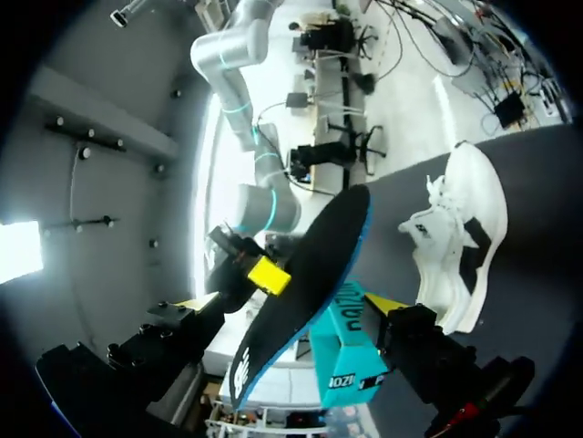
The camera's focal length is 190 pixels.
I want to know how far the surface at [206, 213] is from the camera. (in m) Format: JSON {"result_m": 3.29}
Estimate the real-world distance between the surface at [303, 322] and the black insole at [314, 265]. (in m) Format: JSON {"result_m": 0.06}
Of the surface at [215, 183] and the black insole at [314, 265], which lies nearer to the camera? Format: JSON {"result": "black insole at [314, 265]"}
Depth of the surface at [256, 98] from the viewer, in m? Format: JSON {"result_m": 3.09}
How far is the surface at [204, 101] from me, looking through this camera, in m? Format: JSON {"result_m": 2.72}
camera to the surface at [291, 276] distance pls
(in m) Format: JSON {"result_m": 0.19}
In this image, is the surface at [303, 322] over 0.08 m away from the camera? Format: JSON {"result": true}
